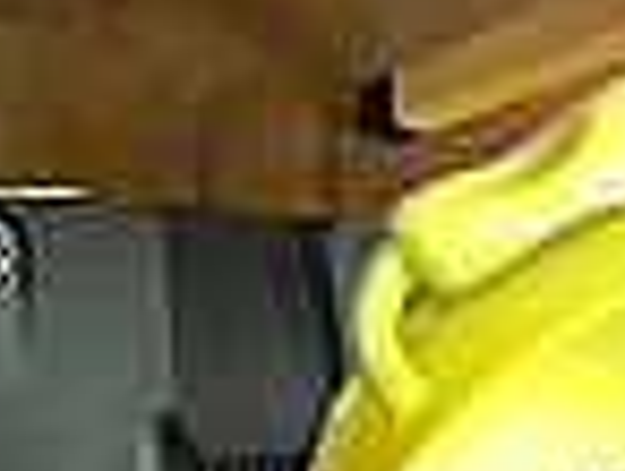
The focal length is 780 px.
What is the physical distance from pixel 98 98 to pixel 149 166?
0.113 meters

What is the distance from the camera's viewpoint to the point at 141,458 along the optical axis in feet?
1.897

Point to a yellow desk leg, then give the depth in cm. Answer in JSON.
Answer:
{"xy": [560, 29], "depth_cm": 102.2}

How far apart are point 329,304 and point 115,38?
1.631 ft

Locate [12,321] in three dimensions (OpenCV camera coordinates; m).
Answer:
(-0.224, 0.065, 0.555)

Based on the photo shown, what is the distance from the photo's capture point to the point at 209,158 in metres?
1.087

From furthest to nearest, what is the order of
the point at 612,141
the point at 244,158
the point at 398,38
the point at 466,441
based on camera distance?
the point at 398,38 → the point at 244,158 → the point at 466,441 → the point at 612,141

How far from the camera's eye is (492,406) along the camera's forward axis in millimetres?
155

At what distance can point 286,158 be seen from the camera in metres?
1.179

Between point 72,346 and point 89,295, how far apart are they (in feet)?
0.145

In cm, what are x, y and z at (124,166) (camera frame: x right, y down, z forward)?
(-24.7, -9.0, 99.6)

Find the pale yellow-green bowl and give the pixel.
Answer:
[620,406]

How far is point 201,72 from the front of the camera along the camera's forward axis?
1100 mm

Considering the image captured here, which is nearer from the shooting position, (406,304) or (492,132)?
(406,304)

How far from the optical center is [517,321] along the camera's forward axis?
135 millimetres

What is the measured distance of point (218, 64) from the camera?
1.120m

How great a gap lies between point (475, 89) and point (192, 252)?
563 mm

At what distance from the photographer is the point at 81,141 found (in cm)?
96.0

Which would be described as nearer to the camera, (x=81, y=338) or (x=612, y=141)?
(x=612, y=141)
